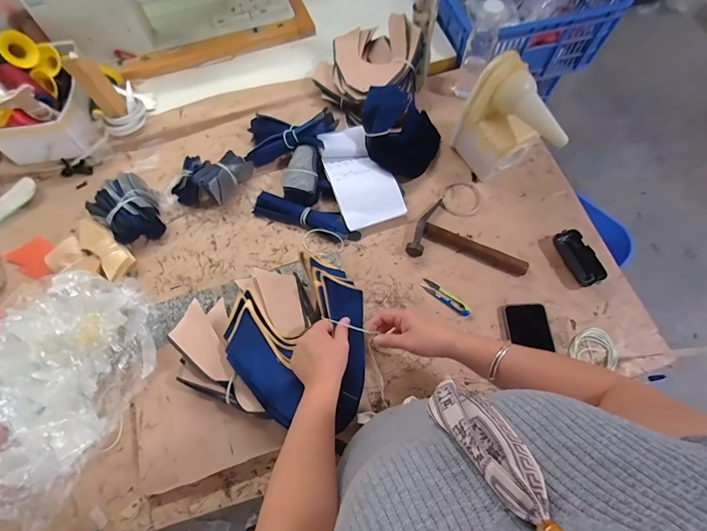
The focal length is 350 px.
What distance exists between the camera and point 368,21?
94.4 cm

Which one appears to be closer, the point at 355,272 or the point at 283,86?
the point at 355,272

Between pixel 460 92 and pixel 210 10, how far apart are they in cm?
69.2

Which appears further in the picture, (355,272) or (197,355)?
(355,272)

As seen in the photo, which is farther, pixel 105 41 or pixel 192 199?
pixel 105 41

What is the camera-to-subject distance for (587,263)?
0.66 meters

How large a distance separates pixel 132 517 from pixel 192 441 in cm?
13.8

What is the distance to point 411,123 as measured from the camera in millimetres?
776

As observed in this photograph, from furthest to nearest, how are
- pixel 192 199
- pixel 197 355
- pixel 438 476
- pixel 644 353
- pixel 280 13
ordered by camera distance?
pixel 280 13 > pixel 192 199 > pixel 644 353 > pixel 197 355 > pixel 438 476

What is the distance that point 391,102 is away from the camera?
0.69 meters

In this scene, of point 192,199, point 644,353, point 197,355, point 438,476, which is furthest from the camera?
point 192,199

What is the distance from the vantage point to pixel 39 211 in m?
0.74

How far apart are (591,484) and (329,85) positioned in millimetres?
822

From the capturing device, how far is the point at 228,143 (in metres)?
0.80

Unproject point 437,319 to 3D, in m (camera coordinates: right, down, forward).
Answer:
(0.153, 0.098, 0.642)

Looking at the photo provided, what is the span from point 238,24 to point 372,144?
525mm

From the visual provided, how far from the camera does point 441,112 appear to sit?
2.614 feet

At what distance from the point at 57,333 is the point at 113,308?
3.53 inches

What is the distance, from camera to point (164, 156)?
0.79 meters

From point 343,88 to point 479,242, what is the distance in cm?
44.3

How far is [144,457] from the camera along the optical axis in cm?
54.7

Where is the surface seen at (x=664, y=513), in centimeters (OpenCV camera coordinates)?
(16.5, 13.2, 18.7)

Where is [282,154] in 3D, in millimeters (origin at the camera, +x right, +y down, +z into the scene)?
(-155, -241, 762)
